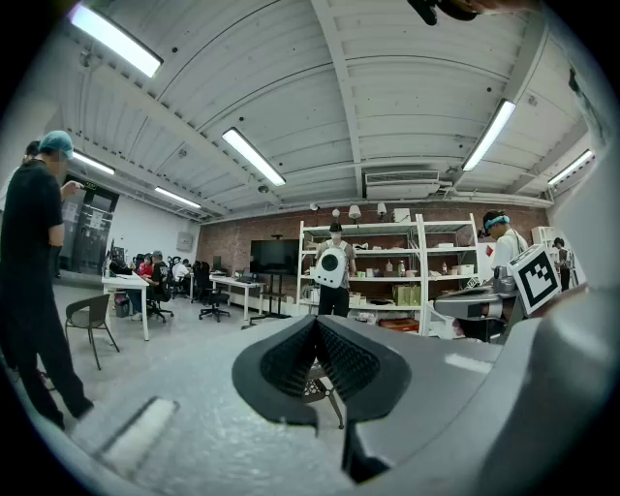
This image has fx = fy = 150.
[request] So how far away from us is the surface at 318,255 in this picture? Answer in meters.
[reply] The surface at 318,255 sits about 1.84 m away.
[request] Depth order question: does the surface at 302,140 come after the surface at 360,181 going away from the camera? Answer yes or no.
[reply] No.
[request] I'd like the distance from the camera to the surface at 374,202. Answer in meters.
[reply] About 2.77 m.
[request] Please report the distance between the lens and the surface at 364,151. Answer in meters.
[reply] Somewhere near 1.91 m.
